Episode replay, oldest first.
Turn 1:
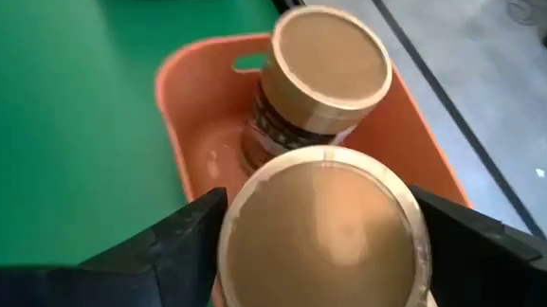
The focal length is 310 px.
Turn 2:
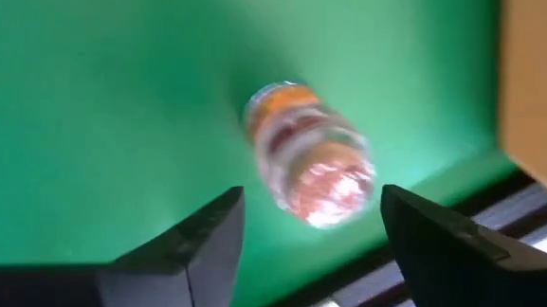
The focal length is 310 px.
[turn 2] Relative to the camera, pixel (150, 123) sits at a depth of 140 millimetres.
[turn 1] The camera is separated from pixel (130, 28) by 254 millimetres.
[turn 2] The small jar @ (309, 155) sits 104 millimetres from the camera.
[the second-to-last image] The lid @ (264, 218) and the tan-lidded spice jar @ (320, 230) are 15 millimetres apart.
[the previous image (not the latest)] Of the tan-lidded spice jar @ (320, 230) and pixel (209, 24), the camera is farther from pixel (209, 24).
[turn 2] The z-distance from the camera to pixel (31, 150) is 134 millimetres.
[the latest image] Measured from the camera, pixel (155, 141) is 145 millimetres away.
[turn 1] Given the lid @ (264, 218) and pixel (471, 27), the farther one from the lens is pixel (471, 27).
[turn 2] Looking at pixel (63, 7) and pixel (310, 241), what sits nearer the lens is pixel (63, 7).
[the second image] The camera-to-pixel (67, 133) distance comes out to 134 millimetres.
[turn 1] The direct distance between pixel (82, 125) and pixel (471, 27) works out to 2304 millimetres.
